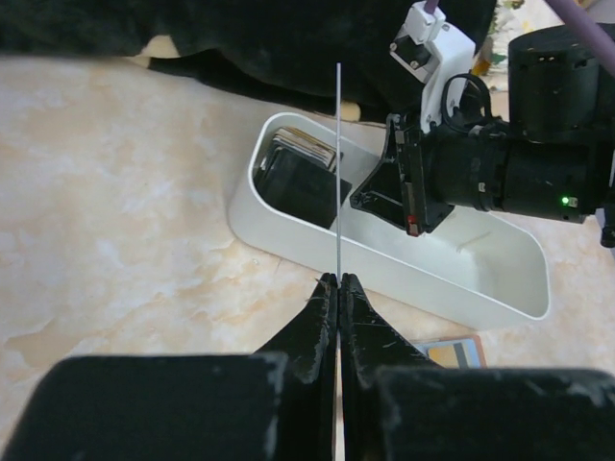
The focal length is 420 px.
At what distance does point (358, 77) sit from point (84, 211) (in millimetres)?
311

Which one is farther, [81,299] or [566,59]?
[81,299]

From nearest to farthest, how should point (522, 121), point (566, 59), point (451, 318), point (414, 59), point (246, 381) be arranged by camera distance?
point (246, 381), point (566, 59), point (522, 121), point (414, 59), point (451, 318)

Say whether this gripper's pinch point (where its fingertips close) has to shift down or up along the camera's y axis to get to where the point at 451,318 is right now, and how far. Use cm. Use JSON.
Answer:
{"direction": "down", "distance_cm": 7.6}

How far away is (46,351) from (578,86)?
0.37m

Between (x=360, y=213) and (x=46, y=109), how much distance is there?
0.990 feet

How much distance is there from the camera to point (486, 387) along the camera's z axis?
31 mm

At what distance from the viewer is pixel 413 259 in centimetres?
46.4

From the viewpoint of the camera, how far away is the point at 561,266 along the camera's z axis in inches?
22.79

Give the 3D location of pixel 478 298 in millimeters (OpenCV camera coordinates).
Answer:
(161, 64, 379)

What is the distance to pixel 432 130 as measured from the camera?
29.8cm

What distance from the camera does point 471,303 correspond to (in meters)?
0.40

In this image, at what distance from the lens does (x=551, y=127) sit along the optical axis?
228 millimetres

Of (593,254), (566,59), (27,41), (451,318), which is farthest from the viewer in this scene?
(593,254)

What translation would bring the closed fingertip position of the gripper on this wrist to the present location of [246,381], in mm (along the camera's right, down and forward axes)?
(-17, -8, -116)

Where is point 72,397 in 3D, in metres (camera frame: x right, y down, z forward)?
(-0.018, 0.013, 0.033)

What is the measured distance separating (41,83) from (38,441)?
0.42 m

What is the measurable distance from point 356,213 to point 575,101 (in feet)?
0.85

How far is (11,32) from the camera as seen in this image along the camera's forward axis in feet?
1.09

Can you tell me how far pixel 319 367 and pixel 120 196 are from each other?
332 mm

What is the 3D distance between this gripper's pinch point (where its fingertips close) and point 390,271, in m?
0.23

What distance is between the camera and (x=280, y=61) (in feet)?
1.30

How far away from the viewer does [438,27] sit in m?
0.26

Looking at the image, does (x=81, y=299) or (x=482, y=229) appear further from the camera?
(x=482, y=229)

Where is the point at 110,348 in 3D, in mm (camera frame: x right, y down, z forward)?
(-142, 86, 312)

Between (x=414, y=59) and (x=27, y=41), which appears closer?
(x=414, y=59)

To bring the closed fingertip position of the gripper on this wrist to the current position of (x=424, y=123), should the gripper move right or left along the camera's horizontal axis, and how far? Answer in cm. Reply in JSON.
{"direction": "right", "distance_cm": 7.2}
